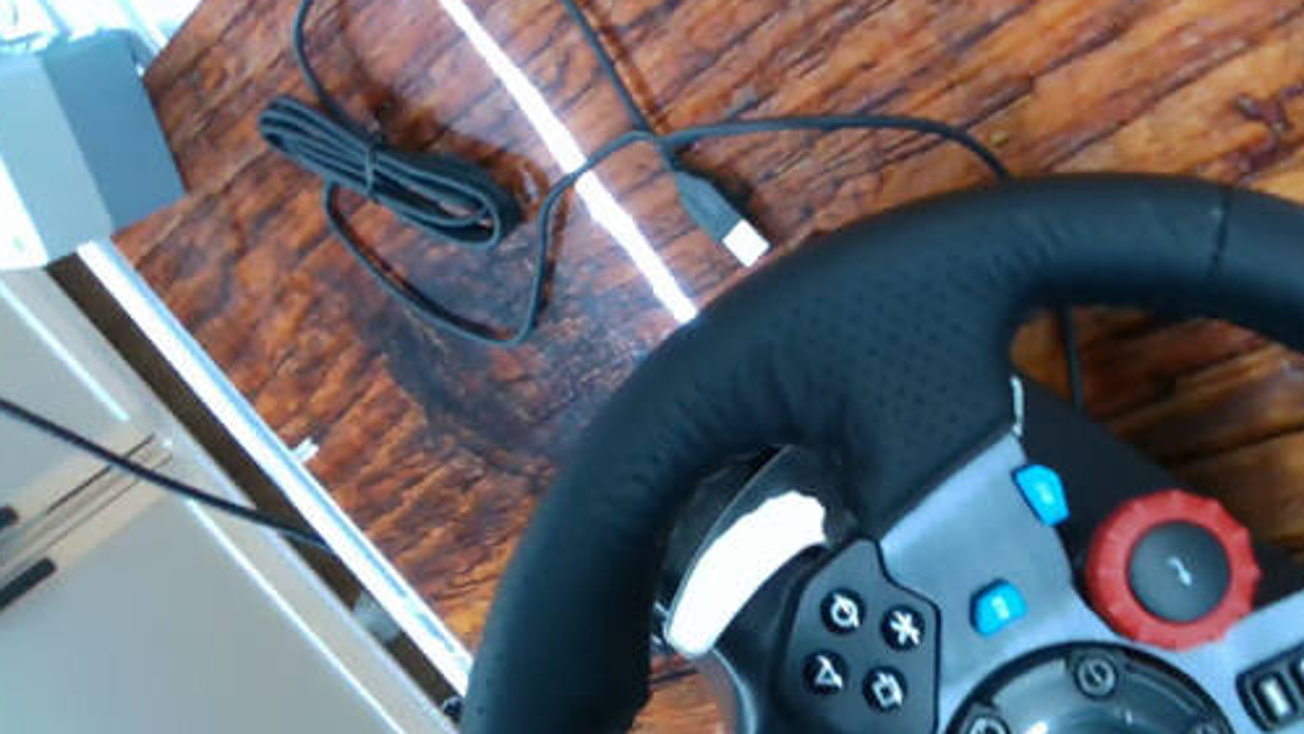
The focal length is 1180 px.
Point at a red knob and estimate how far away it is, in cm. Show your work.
Pixel: (1172, 573)
Edges: (1089, 548), (1254, 590)
Apparent size = √((1254 − 1089)² + (590 − 548)²) = 170 px
Real size ≈ 3.5 cm
Depth = focal length × real size ÷ apparent size = 1180 × 3.5 ÷ 170 = 24.3 cm
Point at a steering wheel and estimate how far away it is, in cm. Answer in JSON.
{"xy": [842, 361], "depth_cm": 25.0}
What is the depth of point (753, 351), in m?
0.246
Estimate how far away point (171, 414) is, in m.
2.044
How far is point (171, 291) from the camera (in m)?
0.553
